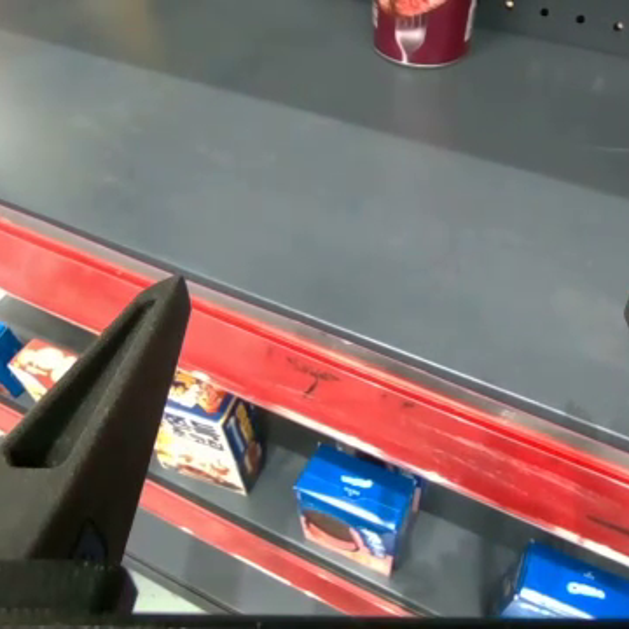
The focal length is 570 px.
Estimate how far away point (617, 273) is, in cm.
27.3
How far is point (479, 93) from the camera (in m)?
0.364
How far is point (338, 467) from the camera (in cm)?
50.9
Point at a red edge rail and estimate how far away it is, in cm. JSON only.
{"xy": [212, 530], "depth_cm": 62.0}
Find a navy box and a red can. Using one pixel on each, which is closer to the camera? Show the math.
Navy box: pixel (352, 495), depth ≈ 49.4 cm
Red can: pixel (421, 27), depth ≈ 36.8 cm
Depths: 36.8 < 49.4
Answer: red can
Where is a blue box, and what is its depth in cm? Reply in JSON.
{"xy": [554, 586], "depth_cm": 44.5}
